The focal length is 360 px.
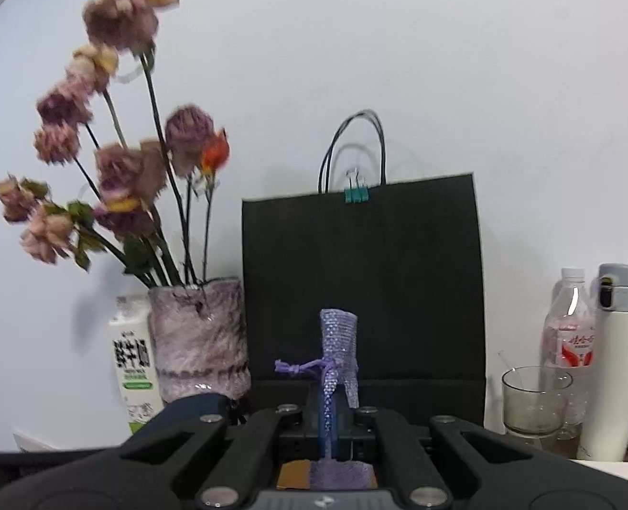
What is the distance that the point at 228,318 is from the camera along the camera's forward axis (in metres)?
0.410

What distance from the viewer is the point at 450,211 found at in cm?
32.2

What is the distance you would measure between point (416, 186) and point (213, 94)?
1.222 ft

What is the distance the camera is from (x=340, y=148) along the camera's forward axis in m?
0.470

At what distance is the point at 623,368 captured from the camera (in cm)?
23.9

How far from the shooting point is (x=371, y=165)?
0.461 m

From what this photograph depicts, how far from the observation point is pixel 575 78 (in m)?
0.379

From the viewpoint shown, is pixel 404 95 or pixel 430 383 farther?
pixel 404 95

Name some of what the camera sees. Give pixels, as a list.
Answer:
- purple drawstring bag [338,345]

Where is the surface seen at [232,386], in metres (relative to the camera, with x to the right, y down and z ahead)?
(-0.099, 0.154, 0.396)

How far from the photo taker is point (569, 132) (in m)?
0.387

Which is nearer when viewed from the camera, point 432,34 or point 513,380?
point 513,380

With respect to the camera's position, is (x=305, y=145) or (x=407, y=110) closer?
(x=407, y=110)

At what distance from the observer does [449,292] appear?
0.322 metres

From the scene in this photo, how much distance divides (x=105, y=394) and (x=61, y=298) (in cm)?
22.8

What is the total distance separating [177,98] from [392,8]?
14.82 inches

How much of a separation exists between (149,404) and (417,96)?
0.570 meters

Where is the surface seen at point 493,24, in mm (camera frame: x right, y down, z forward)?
(264, -367, 410)
